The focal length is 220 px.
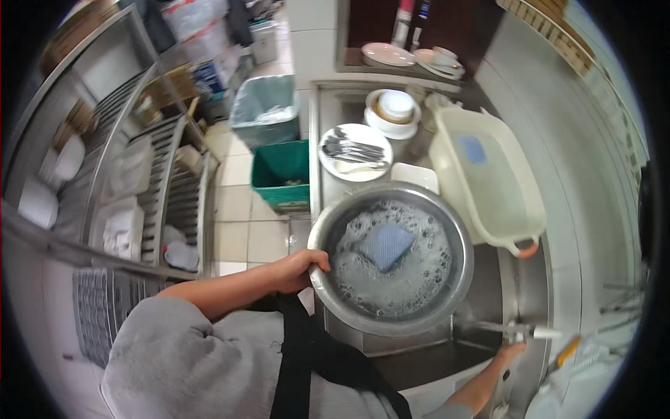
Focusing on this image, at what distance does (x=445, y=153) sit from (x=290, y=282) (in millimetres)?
499

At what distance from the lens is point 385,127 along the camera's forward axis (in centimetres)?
66.3

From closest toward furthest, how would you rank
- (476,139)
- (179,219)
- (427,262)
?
(427,262)
(476,139)
(179,219)

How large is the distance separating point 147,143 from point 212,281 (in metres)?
1.067

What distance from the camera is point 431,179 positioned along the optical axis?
1.961 ft

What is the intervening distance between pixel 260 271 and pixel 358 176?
40.6cm

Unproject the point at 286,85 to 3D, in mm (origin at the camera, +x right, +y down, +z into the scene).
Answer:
(-260, -820, 1175)

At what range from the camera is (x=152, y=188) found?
823mm

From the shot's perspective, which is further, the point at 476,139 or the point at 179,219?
the point at 179,219

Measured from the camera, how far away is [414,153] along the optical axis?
85.5 cm

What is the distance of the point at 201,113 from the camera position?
1.442 metres

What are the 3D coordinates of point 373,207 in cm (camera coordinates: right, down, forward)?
(9.9, -1.6, 45.7)

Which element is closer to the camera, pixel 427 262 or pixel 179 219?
pixel 427 262

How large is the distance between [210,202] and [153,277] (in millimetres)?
874

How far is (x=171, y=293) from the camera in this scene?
27.7 cm

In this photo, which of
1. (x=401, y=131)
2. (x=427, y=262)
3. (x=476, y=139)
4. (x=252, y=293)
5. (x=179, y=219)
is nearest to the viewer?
(x=252, y=293)

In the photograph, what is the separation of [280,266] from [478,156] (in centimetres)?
64.0

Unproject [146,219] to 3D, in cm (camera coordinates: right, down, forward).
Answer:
(-89.5, 2.3, 77.9)

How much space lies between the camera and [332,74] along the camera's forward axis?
2.430 feet

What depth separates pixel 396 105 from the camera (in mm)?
598

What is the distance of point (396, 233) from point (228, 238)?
135.0 centimetres

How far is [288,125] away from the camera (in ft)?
3.295

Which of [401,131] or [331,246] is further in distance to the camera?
[401,131]
